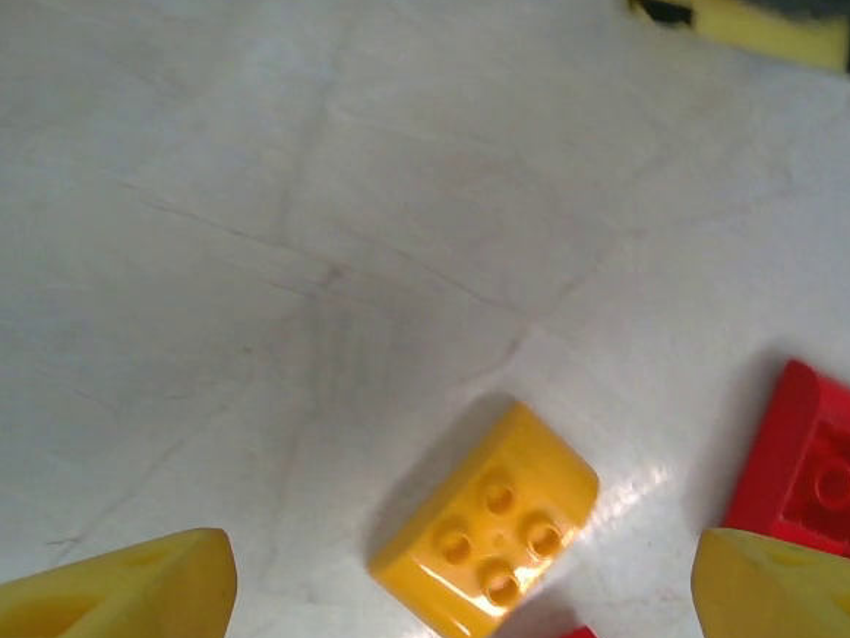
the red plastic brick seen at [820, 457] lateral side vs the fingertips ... right
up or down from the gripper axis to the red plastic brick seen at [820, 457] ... down
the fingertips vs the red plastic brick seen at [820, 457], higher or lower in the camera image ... lower
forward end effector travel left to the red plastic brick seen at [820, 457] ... 2.5in
